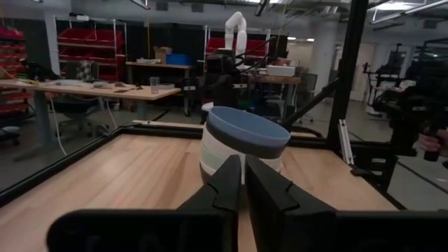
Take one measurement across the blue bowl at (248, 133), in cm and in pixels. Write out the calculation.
True span: about 13.5 cm
Edges: (209, 114), (288, 140)
Span in the image = sqrt((288 - 209)^2 + (140 - 114)^2) = 83 px
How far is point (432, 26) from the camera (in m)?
4.359
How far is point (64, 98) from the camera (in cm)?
319.6
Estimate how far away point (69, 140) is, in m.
3.027
